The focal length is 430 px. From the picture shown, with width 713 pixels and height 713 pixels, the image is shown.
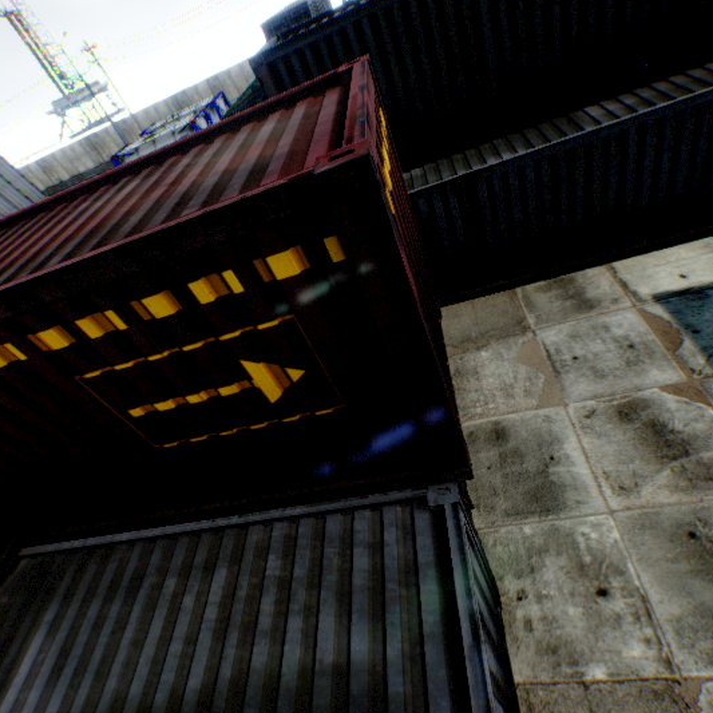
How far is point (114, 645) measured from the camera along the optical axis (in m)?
4.14

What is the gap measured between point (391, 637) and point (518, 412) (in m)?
5.25

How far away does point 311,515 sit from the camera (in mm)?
4343

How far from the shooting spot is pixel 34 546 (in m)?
5.27

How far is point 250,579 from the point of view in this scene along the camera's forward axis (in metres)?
4.11

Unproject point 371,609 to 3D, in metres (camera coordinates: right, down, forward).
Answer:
(0.12, 2.10, 3.58)

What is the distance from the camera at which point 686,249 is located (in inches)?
358

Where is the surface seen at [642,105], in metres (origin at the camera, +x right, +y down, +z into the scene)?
(5.32, -4.69, 8.07)

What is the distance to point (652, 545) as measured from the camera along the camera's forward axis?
18.7 feet

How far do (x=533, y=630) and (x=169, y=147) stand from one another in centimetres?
707

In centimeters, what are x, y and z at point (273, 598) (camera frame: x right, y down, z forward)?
(-76, 221, 391)

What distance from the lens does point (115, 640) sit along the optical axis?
164 inches

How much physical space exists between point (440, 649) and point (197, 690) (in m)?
2.09

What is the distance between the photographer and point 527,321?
9.23 meters

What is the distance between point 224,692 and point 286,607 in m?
0.76

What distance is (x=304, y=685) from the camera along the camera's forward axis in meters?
3.36

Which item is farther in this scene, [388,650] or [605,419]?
[605,419]

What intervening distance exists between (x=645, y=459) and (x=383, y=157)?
6.14 metres

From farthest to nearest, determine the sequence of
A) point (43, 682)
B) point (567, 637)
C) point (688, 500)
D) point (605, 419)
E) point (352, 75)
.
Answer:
point (605, 419) → point (688, 500) → point (567, 637) → point (43, 682) → point (352, 75)

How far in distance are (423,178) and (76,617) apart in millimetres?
9207

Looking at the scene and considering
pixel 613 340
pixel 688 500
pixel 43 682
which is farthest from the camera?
pixel 613 340

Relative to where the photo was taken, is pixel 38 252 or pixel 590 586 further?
pixel 590 586

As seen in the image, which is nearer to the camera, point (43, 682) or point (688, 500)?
point (43, 682)
